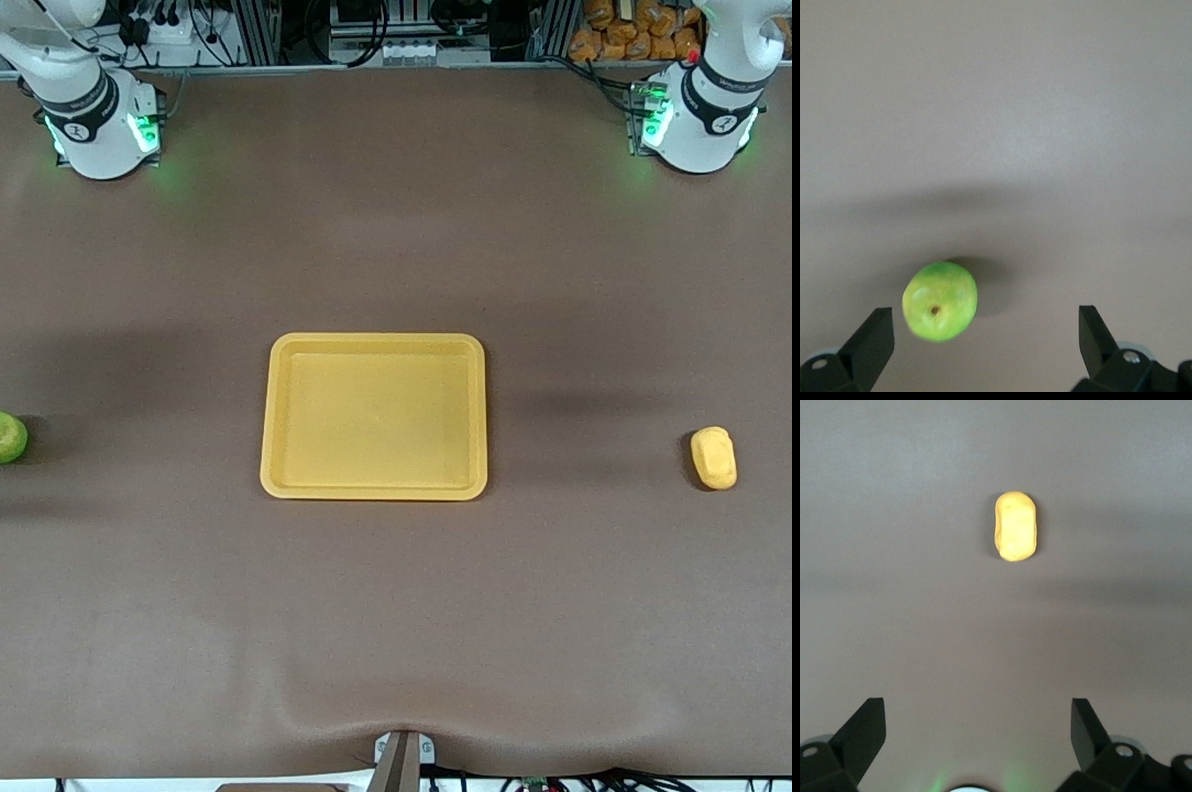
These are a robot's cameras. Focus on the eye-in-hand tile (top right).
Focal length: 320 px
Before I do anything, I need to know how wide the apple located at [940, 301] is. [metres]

The apple located at [940, 301]: about 0.080 m.

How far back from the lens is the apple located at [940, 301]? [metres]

The apple located at [940, 301] sits about 0.325 m away.

